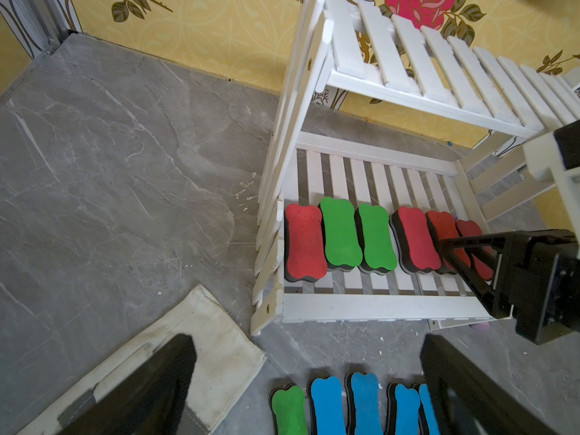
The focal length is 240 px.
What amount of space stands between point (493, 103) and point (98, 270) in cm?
43.7

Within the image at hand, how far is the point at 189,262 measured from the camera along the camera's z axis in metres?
0.343

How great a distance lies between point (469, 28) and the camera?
0.446 metres

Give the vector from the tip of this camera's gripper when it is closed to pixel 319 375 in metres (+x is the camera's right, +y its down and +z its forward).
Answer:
(0.033, 0.144, 0.224)

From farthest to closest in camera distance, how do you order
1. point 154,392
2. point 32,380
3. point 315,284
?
point 32,380 → point 315,284 → point 154,392

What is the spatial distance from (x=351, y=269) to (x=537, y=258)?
13.5 cm

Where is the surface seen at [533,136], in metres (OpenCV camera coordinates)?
(0.199, -0.062, 0.184)

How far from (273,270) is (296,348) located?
16.8cm

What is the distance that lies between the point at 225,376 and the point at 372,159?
1.023 feet

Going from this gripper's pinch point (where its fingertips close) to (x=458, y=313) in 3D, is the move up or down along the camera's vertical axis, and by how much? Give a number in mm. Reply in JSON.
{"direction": "down", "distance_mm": 44}

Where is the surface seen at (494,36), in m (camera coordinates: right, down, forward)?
(0.411, -0.340, 0.451)

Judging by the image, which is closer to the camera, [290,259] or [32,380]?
[290,259]

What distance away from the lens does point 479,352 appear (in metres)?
0.385

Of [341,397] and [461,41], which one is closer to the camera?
[461,41]

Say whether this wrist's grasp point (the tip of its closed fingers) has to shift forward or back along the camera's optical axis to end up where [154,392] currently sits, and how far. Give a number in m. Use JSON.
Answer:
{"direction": "back", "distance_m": 0.017}

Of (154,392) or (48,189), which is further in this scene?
(48,189)

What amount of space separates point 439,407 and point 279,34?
0.569 m

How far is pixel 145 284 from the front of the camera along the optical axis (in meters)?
0.319

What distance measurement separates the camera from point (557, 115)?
0.659ft

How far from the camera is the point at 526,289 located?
160 mm

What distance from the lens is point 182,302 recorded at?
312mm

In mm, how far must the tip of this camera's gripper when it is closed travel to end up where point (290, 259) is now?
119

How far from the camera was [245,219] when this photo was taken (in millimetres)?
392

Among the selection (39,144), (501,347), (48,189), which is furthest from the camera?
(501,347)

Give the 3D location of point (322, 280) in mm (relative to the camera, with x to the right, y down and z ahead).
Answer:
(32, 57, 234)

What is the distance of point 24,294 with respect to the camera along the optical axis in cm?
28.8

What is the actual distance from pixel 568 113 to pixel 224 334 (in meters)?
0.411
